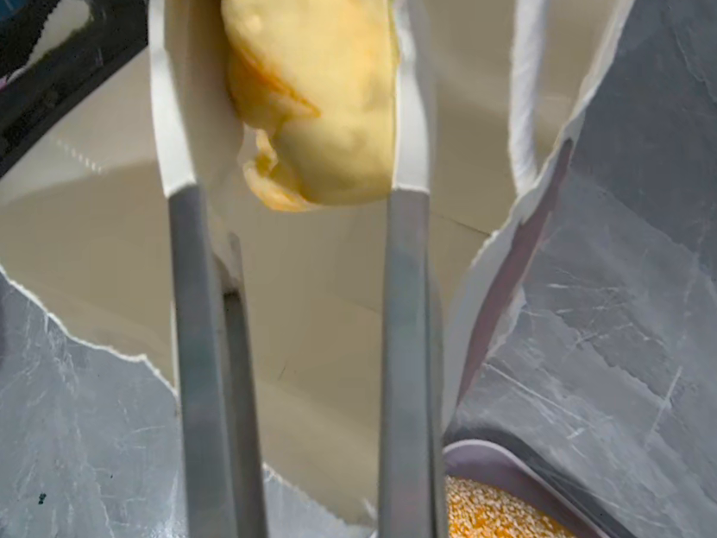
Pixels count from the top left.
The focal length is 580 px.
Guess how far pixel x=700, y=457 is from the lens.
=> 33.9 cm
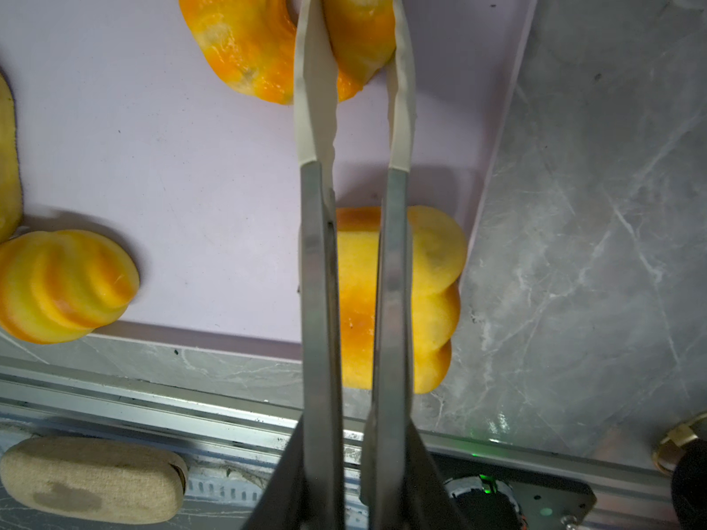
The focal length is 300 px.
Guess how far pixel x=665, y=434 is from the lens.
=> 24.0 cm
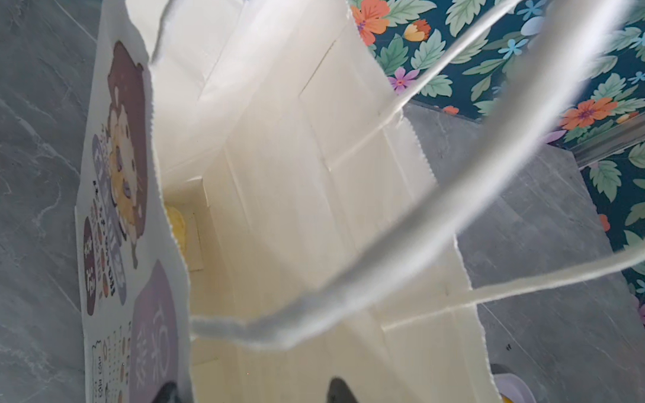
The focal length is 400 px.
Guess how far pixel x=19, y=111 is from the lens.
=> 32.8 cm
